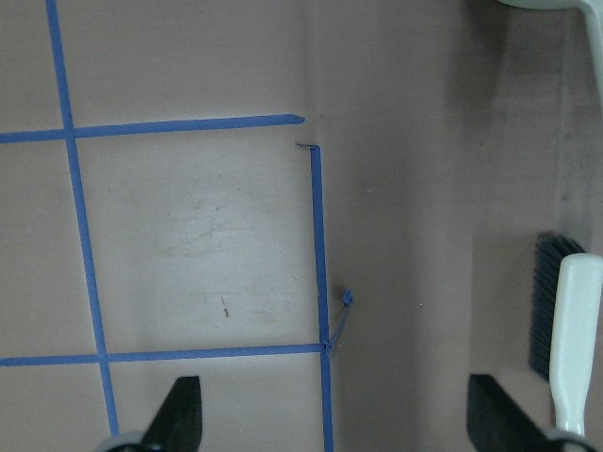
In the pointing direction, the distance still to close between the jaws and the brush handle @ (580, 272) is 23.2 cm.
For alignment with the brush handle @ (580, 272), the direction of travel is right.
